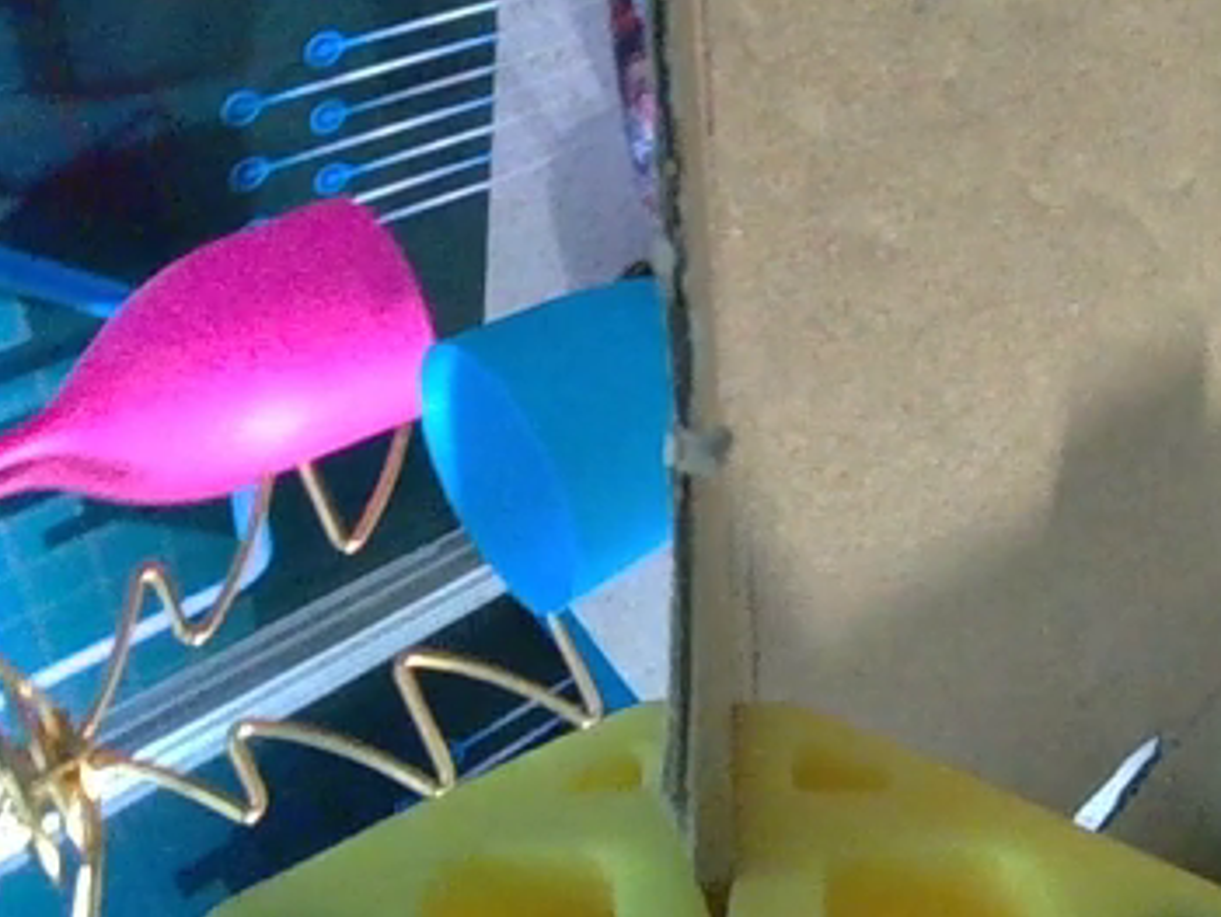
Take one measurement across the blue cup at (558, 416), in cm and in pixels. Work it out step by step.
True size ≈ 7.5 cm
Edge pixels: (523, 314), (614, 574)
Apparent size = √((614 − 523)² + (574 − 314)²) = 275 px
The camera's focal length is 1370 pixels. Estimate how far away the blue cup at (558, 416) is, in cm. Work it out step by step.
Distance from the camera = focal length × true size ÷ apparent size = 1370 × 7.5 ÷ 275 = 37.4 cm
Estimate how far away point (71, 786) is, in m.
0.424
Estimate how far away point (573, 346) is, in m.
0.368
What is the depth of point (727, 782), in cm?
7.5
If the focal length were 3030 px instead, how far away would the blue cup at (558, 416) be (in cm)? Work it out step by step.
Distance from the camera = focal length × true size ÷ apparent size = 3030 × 7.5 ÷ 275 = 82.6 cm
